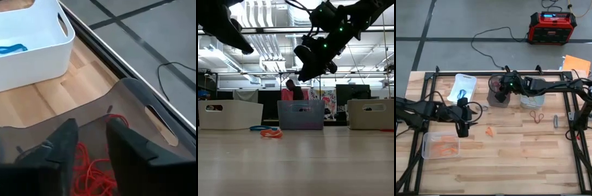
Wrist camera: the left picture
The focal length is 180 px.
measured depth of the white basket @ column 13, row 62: 10 inches
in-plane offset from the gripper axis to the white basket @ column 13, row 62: left by 4 inches, then up by 1 inch
